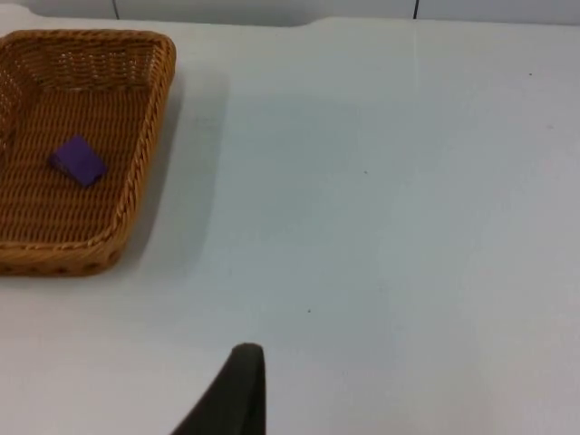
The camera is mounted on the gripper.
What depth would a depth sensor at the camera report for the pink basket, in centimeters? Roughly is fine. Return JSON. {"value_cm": null}
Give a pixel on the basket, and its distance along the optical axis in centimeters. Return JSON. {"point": [149, 153], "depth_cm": 50}
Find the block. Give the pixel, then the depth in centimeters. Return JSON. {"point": [78, 161], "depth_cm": 52}
